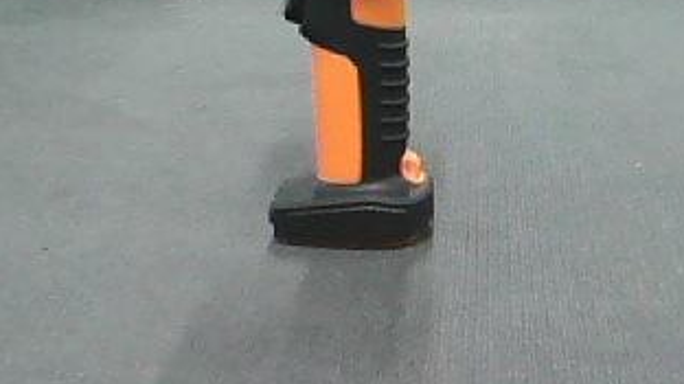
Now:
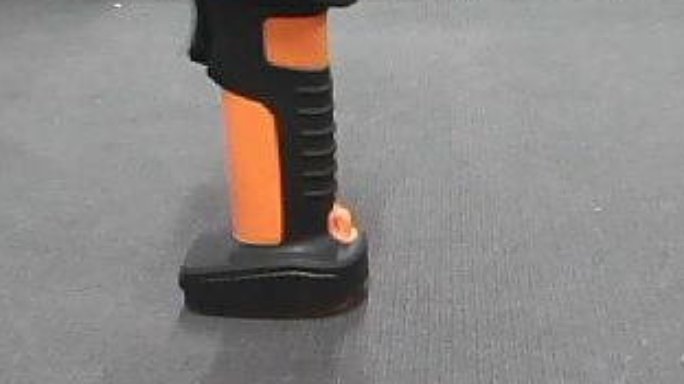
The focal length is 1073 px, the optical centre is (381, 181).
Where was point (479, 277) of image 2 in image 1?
[532, 218]
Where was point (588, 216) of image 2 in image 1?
[630, 170]
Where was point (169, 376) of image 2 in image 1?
[266, 290]
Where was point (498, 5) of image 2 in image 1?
out of view
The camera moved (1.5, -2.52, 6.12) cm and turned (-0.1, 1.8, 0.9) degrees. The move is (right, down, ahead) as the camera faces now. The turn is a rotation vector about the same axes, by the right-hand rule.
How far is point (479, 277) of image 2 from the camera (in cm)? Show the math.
Match in image 1: (532, 218)
Lens distortion: small
Corrected for the turn = (532, 218) rotated by (0.1, -1.8, -0.9) degrees = (498, 214)
Shift in y = 214 - 277 = -63 px
Pixels from centre = 214 - 181 = 33 px
Depth = (focal length × move down - pixels from centre × move ahead) / shift = (1073 × (-2.52) - 33 × 6.12) / (-63) = (-2703.96 - 201.96) / (-63) = -2905.92 / (-63) = 46.1 cm
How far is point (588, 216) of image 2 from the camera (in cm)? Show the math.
Match in image 1: (630, 170)
Lens distortion: small
Corrected for the turn = (630, 170) rotated by (0.1, -1.8, -0.9) degrees = (595, 165)
Shift in y = 165 - 216 = -51 px
Pixels from centre = 165 - 181 = -16 px
Depth = (focal length × move down - pixels from centre × move ahead) / shift = (1073 × (-2.52) - (-16) × 6.12) / (-51) = (-2703.96 - (-97.92)) / (-51) = -2606.04 / (-51) = 51.1 cm
